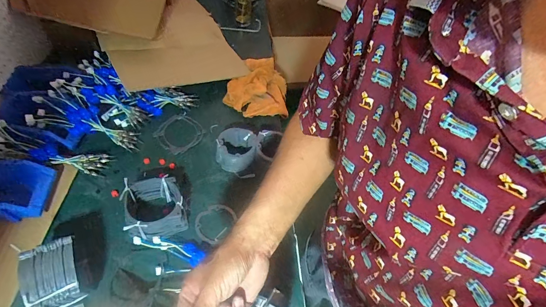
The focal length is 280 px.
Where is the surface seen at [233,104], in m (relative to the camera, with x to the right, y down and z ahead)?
(-0.128, -0.160, 0.905)

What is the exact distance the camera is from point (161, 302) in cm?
53.8

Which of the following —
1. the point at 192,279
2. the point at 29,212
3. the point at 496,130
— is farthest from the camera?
the point at 29,212

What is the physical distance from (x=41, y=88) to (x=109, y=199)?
0.352 meters

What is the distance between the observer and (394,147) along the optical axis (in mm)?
219

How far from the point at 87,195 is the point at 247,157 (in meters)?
0.389

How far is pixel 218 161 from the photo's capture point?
77.3cm

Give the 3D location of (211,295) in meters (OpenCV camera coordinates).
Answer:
(-0.069, 0.158, 0.307)

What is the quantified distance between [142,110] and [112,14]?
655mm

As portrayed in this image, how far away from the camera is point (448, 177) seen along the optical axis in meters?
0.182

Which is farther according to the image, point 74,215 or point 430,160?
point 74,215

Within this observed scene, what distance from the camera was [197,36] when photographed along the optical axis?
1022mm

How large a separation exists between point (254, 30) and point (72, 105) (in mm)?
753

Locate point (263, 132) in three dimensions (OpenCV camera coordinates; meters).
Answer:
(-0.025, -0.057, 0.761)

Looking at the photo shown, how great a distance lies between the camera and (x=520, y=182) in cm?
14.4

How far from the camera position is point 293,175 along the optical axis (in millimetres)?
381

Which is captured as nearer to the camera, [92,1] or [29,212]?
[29,212]

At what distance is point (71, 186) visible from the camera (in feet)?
2.133

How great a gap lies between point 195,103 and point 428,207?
78.6cm

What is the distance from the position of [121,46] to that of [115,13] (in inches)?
18.69

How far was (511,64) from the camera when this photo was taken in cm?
14.8

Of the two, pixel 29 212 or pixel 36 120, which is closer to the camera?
pixel 29 212

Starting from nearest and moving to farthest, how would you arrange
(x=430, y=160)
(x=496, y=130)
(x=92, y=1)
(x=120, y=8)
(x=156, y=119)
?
(x=496, y=130) → (x=430, y=160) → (x=156, y=119) → (x=92, y=1) → (x=120, y=8)
